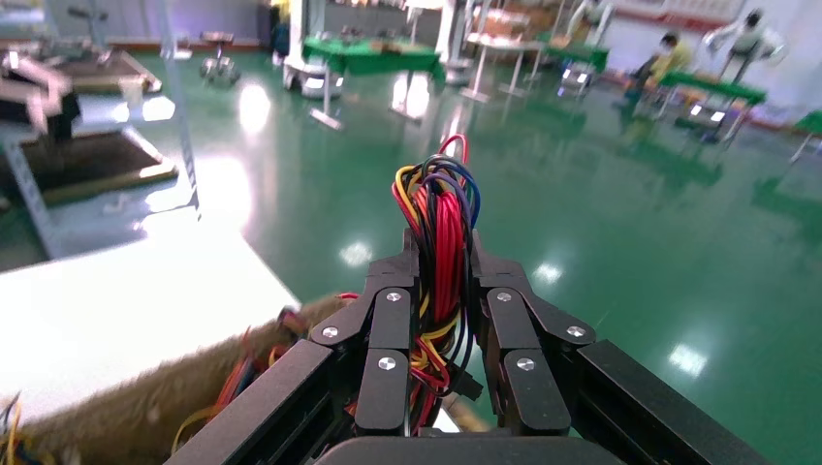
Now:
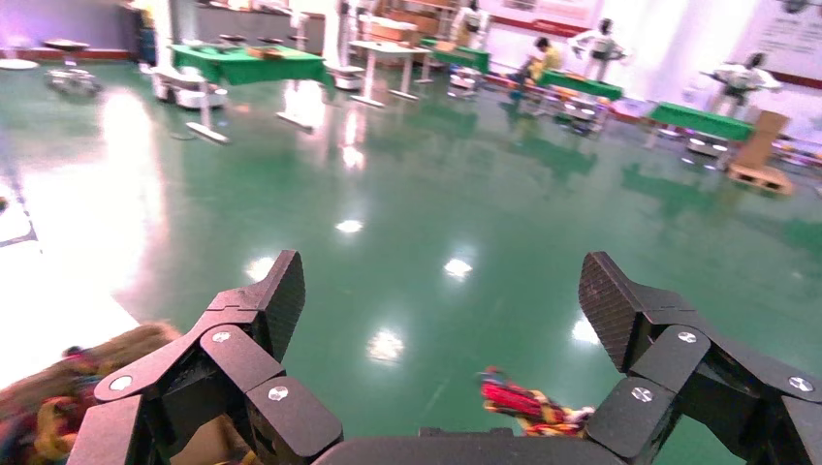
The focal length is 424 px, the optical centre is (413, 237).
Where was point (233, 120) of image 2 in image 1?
[347, 110]
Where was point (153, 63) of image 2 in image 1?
[286, 55]
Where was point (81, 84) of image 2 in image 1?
[225, 73]
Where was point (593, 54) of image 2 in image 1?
[732, 53]
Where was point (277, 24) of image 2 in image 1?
[393, 20]
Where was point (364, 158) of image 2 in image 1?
[466, 153]
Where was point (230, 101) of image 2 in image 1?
[345, 91]
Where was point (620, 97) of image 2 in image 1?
[760, 103]
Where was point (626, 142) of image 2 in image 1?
[762, 154]
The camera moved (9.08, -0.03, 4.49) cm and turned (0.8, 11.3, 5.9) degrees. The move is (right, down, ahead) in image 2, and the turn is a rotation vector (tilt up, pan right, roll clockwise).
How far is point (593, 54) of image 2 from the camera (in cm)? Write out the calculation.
In image 1: (732, 53)
Lens distortion: small
Corrected for the turn = (732, 53) rotated by (-0.8, -11.3, -5.9) degrees = (598, 56)
Disparity in x = 598 - 593 = 5 px, too small to triangulate
Estimated depth: about 551.5 cm
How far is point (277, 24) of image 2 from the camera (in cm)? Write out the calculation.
In image 1: (393, 20)
Lens distortion: small
Corrected for the turn = (393, 20) rotated by (-0.8, -11.3, -5.9) degrees = (285, 28)
Disparity in x = 285 - 277 = 8 px, too small to triangulate
Estimated depth: about 543.7 cm
